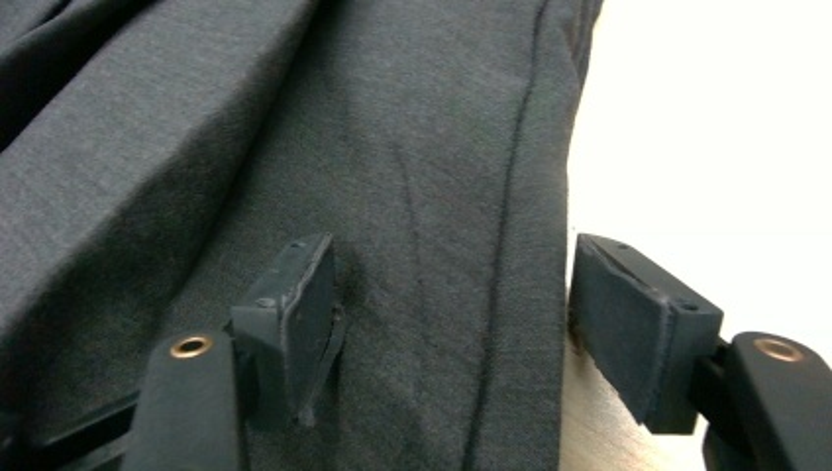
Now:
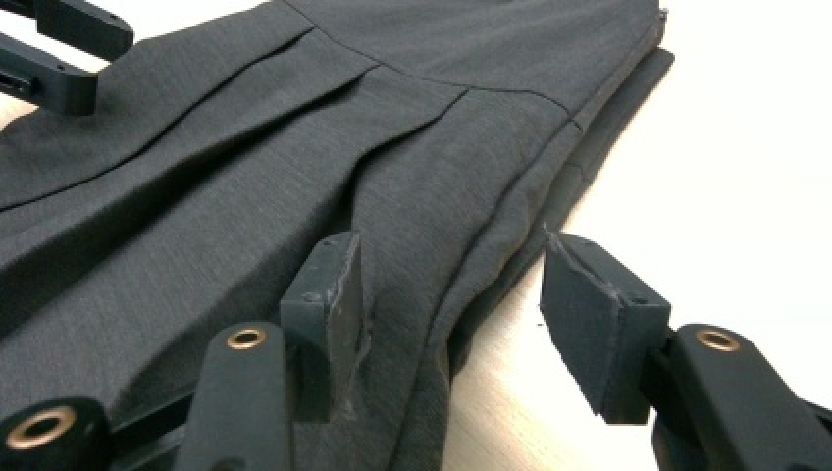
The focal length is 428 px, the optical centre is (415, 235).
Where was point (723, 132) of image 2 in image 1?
out of view
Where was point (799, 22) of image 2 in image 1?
out of view
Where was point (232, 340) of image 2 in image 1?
on the gripper
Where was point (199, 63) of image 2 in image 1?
out of view
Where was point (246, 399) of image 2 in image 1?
on the gripper
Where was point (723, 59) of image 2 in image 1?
out of view
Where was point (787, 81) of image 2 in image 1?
out of view
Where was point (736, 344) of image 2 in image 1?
on the gripper
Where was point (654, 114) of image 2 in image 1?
out of view
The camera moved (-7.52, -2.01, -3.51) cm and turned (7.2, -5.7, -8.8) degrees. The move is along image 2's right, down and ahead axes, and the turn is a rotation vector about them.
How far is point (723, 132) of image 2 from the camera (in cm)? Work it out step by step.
In image 1: out of view, so can't triangulate
Estimated depth ≈ 20.2 cm
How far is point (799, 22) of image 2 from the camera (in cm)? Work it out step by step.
In image 1: out of view, so can't triangulate
Estimated depth ≈ 24.0 cm
